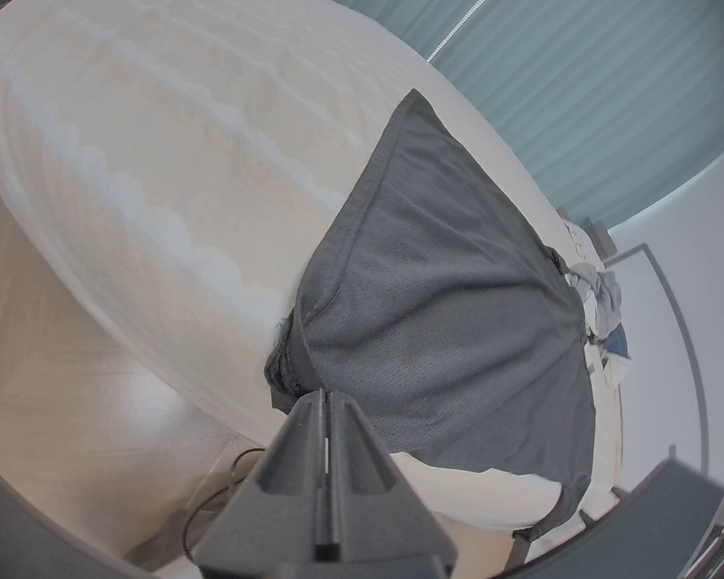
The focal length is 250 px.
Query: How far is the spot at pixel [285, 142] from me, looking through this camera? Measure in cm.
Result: about 13 centimetres
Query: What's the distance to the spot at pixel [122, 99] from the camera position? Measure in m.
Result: about 0.07 metres
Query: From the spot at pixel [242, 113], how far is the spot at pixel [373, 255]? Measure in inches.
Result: about 5 inches
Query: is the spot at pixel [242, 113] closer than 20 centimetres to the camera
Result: yes
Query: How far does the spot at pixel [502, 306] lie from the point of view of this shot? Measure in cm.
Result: about 21 centimetres
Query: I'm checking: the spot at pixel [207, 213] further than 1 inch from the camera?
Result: yes
